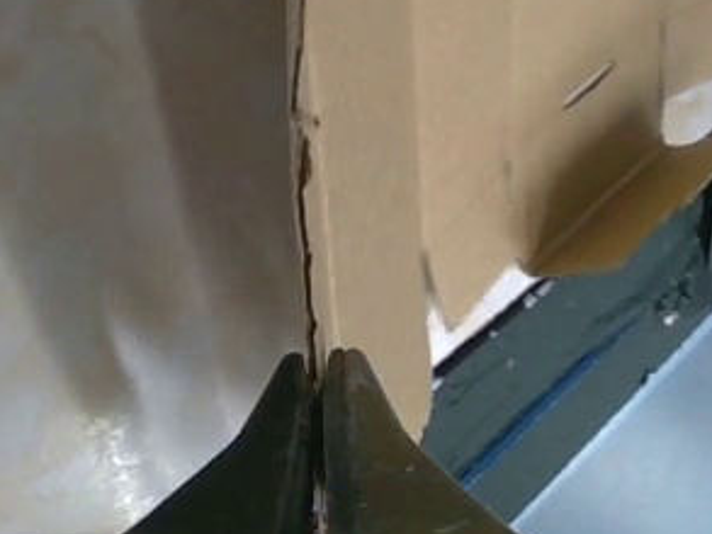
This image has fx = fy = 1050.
Q: What depth does the camera see pixel 353,139 at, in m? Tell me briefly.
A: It's roughly 0.266 metres from the lens.
Q: Relative to the camera, is pixel 1,78 nearer than pixel 550,372?
A: Yes.
Q: So how far away from us is pixel 594,336 in this picture, in m? Tell me briefly.
A: About 0.449 metres.
